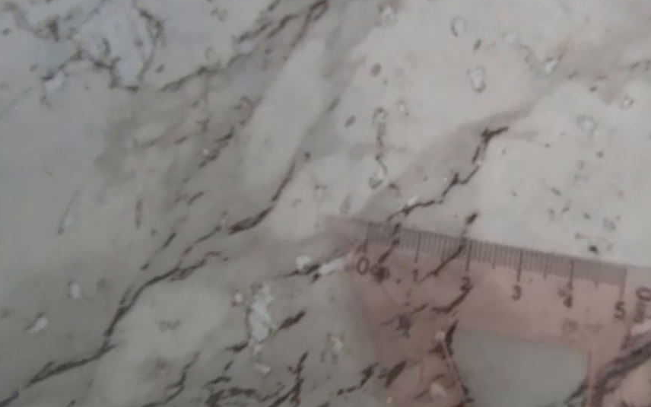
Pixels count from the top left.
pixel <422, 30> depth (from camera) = 93 mm.
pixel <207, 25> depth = 103 mm.
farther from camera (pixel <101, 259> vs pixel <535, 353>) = Pixel <101, 259>.
